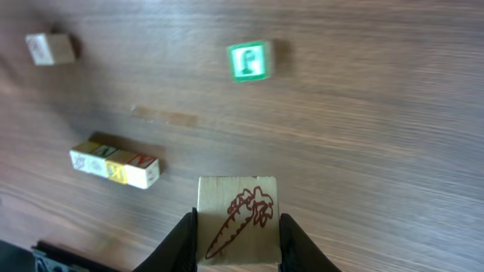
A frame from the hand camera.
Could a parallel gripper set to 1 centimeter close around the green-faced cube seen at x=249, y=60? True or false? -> false
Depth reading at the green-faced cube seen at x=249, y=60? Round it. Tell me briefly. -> The green-faced cube seen at x=249, y=60 lies at roughly 20 centimeters from the camera.
